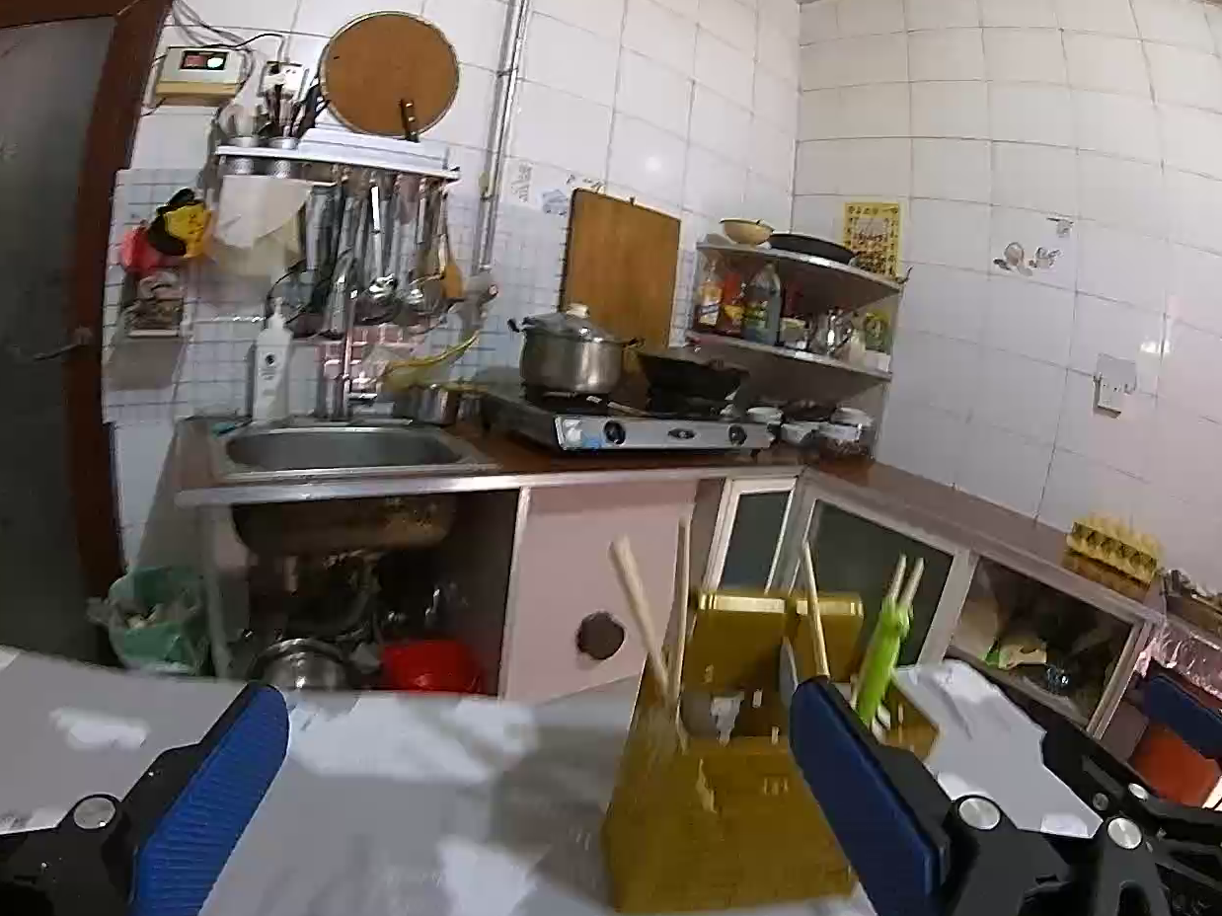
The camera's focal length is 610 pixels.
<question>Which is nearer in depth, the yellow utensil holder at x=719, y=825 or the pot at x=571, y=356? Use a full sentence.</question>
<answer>Of the yellow utensil holder at x=719, y=825 and the pot at x=571, y=356, the shallower in depth is the yellow utensil holder.</answer>
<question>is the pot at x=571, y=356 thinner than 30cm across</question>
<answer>Yes.</answer>
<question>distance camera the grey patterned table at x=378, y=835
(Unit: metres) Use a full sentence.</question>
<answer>From the lens, the grey patterned table at x=378, y=835 is about 0.308m away.</answer>
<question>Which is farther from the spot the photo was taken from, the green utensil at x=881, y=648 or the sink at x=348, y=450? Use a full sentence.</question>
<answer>Of the two, the green utensil at x=881, y=648 and the sink at x=348, y=450, the farther is the sink.</answer>
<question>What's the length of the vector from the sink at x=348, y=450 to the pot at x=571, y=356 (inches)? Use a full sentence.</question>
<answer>Going straight from the sink at x=348, y=450 to the pot at x=571, y=356 covers 20.6in.</answer>
